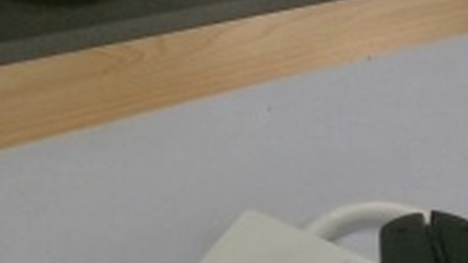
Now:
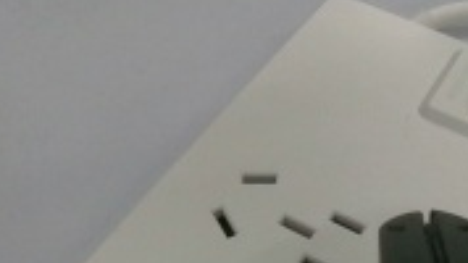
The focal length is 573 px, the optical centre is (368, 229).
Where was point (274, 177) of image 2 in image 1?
out of view
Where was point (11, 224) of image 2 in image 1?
out of view
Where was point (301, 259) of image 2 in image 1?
out of view
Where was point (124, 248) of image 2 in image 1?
out of view
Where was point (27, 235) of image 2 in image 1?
out of view
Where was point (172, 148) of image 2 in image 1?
out of view
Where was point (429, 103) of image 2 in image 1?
out of view
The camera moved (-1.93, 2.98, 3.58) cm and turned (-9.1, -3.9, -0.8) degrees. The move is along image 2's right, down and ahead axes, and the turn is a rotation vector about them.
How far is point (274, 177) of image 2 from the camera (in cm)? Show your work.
In image 1: out of view, so can't triangulate
Depth by eye ≈ 13.2 cm
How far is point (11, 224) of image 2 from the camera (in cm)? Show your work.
In image 1: out of view, so can't triangulate
Depth by eye ≈ 14.9 cm
